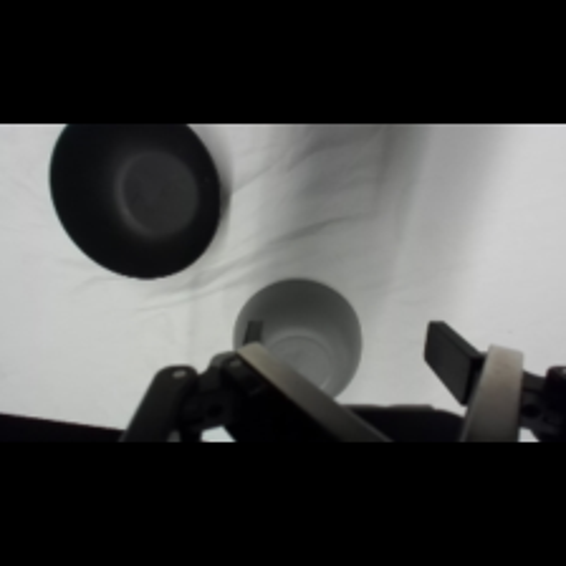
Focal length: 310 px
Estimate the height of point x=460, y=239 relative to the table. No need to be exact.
0 mm
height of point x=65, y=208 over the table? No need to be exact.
49 mm
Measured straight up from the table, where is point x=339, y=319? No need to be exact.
20 mm
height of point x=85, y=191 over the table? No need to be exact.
22 mm
